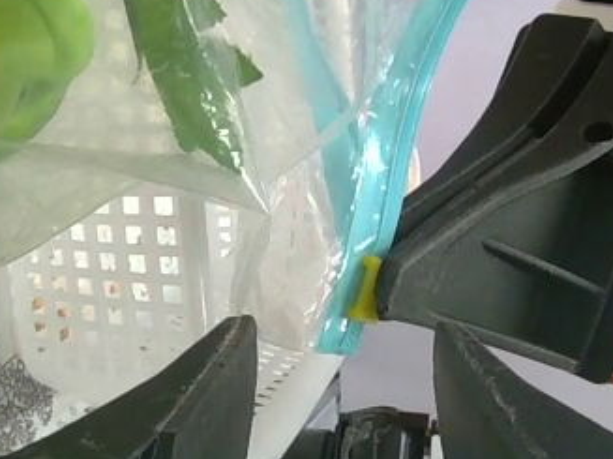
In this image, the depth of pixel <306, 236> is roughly 0.157 m.
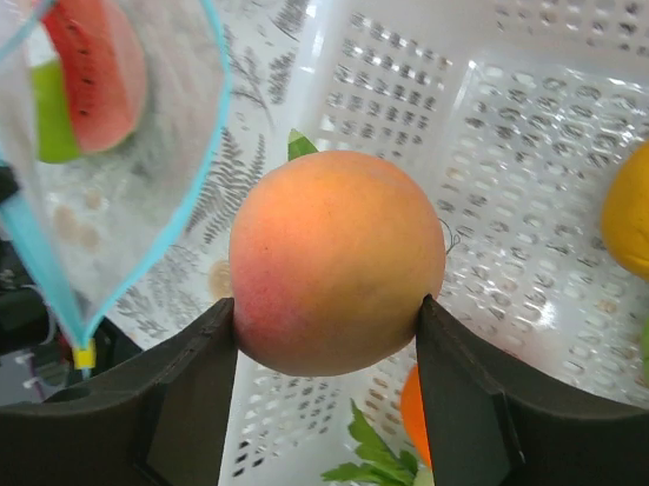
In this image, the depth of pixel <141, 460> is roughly 0.068 m.
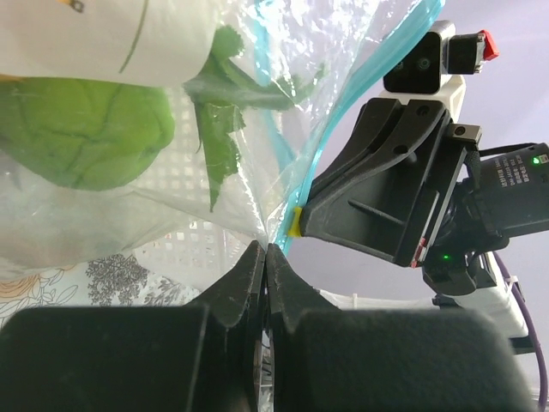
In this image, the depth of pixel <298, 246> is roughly 0.872 m.
